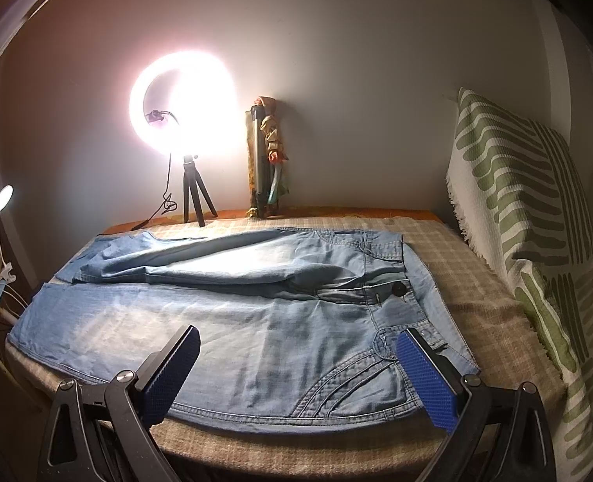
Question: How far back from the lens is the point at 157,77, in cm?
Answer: 42.5 cm.

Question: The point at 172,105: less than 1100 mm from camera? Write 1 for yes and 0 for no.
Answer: 1

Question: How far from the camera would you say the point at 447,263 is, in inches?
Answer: 16.6 in.

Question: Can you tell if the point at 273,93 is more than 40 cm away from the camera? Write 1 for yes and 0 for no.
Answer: 1

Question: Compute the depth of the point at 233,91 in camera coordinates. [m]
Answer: 0.523 m.

